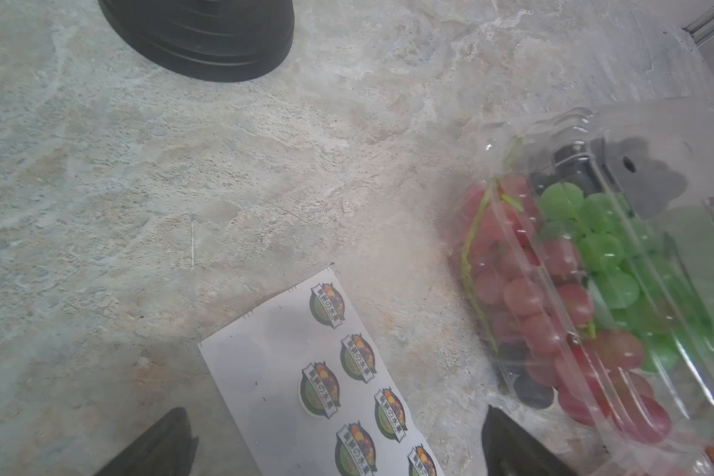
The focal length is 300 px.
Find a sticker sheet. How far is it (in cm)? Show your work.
Location: (273, 335)
Endpoints: (252, 456), (392, 380)
Size in pixels = sqrt((392 - 252)^2 + (456 - 380)^2) = 159 px
Real size ≈ 7.0 cm
Distance from the camera = focal length * real size / size in pixels = 300 * 7.0 / 159 = 13.2 cm
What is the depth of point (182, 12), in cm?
17.1
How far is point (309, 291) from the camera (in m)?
0.154
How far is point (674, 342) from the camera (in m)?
0.138
